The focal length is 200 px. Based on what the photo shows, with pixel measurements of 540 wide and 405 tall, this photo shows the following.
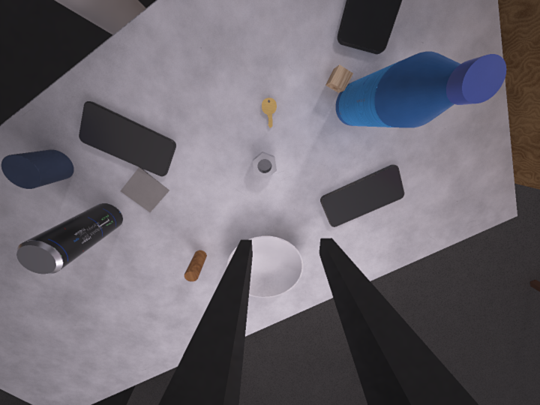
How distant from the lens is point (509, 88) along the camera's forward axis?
41.3 cm

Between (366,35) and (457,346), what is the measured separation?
2395mm

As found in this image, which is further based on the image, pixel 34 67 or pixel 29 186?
pixel 34 67

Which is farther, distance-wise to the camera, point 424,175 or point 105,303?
point 105,303

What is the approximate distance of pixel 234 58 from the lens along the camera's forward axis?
297 millimetres

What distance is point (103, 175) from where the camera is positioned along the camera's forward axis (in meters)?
0.352

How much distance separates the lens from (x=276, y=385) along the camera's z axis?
171.2 centimetres

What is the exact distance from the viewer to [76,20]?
0.517m

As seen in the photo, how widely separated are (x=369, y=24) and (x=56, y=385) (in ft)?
3.620

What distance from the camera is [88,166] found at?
0.346m

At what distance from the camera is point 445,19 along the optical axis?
29.1 centimetres

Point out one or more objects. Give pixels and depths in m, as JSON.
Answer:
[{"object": "bowl", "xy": [273, 266], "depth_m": 0.438}, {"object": "bottle", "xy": [418, 90], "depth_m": 0.172}, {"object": "cube", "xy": [339, 79], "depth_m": 0.292}, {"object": "tile", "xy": [145, 190], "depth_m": 0.363}, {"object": "key", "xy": [269, 109], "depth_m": 0.321}, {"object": "cylinder", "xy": [195, 266], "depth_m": 0.371}]

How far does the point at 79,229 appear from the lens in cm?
29.5

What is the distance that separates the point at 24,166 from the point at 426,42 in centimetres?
61.7

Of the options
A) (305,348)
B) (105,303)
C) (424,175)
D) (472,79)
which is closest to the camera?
(472,79)

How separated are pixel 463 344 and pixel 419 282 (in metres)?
0.873

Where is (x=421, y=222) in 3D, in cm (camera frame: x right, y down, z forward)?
(31.6, 4.2, 41.7)

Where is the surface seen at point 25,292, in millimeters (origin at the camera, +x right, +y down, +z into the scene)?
(-538, 197, 439)
